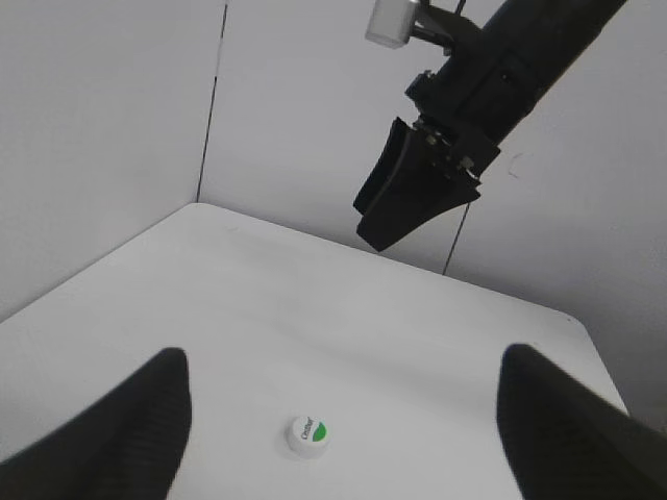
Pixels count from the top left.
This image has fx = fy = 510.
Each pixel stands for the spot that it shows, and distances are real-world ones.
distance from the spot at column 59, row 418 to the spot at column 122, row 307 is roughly 0.140 meters
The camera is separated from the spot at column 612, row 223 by 0.717 meters.
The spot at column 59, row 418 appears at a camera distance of 0.367 meters.
